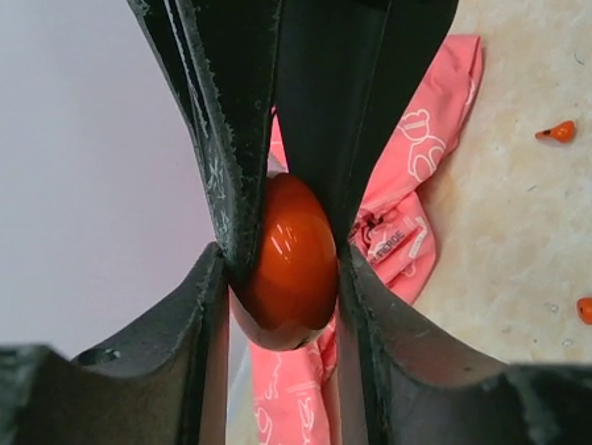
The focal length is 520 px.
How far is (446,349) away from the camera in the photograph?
80 millimetres

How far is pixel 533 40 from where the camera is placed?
0.427 m

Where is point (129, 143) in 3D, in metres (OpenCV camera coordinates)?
(-0.200, -0.095, 0.610)

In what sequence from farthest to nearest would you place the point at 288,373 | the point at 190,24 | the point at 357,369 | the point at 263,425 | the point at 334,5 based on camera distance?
the point at 263,425 → the point at 288,373 → the point at 334,5 → the point at 190,24 → the point at 357,369

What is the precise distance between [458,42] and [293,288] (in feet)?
1.397

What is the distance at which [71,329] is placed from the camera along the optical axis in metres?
0.631

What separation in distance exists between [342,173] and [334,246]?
0.72 inches

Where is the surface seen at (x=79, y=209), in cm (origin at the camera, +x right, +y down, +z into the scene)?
(-25.7, -1.6, 60.4)

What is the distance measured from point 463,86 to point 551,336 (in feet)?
0.759

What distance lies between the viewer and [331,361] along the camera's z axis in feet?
0.281

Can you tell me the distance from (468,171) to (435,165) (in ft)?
0.093

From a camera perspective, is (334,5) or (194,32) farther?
(334,5)

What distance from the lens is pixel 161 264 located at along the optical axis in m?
0.658

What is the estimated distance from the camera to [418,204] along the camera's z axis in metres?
0.458

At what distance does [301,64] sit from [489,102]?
0.366m

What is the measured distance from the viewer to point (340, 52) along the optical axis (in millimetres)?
120

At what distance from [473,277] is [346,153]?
0.319m

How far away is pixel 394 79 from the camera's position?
0.389 ft

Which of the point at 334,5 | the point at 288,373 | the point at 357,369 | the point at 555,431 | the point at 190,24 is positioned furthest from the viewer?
the point at 288,373

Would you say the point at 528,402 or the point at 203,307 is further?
the point at 203,307

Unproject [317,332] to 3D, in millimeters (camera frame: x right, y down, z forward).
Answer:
(5, 28, 133)

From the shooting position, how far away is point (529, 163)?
39.5 cm

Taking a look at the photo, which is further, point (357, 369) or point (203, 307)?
point (203, 307)
